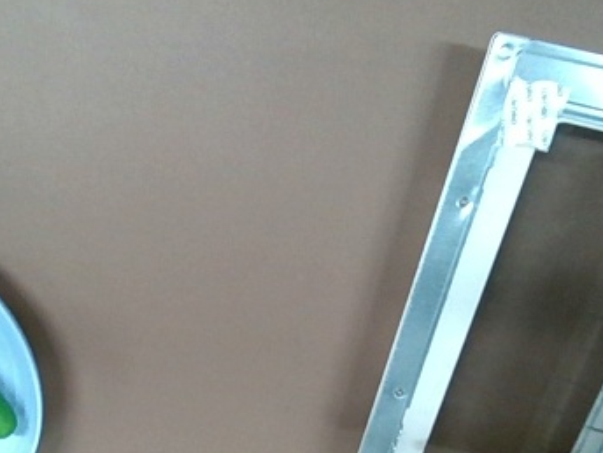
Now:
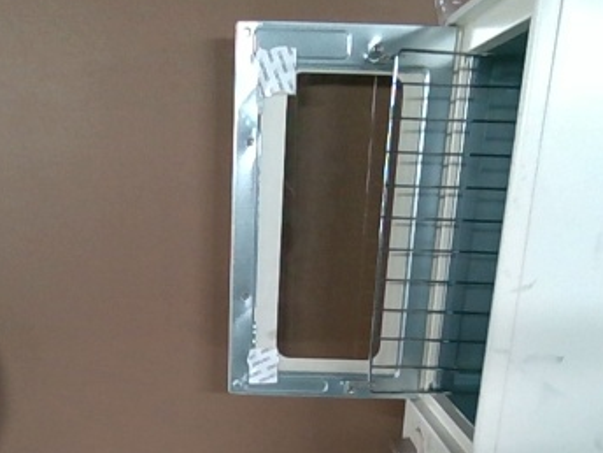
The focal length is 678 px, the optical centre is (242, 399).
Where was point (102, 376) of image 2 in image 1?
[193, 431]
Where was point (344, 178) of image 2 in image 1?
[569, 265]
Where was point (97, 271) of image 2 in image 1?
[217, 309]
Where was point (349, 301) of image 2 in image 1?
[525, 416]
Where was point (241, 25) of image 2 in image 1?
[500, 38]
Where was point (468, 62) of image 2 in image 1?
out of view
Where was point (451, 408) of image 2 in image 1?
out of view
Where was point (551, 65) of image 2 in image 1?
out of view
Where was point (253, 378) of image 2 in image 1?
out of view
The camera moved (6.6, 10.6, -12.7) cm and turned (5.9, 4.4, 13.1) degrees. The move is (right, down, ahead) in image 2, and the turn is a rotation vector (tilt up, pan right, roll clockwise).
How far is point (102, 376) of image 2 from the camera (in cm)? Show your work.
Match in image 1: (193, 431)
Lens distortion: small
With the camera's turn undone = (193, 431) rotated by (-5.9, -4.4, -13.1) degrees = (157, 518)
Disparity in y = 518 - 376 = 142 px
Pixels from centre = 518 - 399 = 119 px
Depth = (focal length × move down - pixels from centre × move ahead) / disparity = (678 × 10.6 - 119 × (-12.7)) / 142 = (7186.8 - (-1511.3)) / 142 = 8698.1 / 142 = 61.3 cm
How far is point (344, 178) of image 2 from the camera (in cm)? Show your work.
Match in image 1: (569, 265)
Lens distortion: small
With the camera's turn undone = (569, 265) rotated by (-5.9, -4.4, -13.1) degrees = (473, 278)
Disparity in x = 473 - 344 = 129 px
Pixels from centre = 473 - 242 = 231 px
Depth = (focal length × move right - pixels from centre × move ahead) / disparity = (678 × 6.6 - 231 × (-12.7)) / 129 = (4474.8 - (-2933.7)) / 129 = 7408.5 / 129 = 57.4 cm
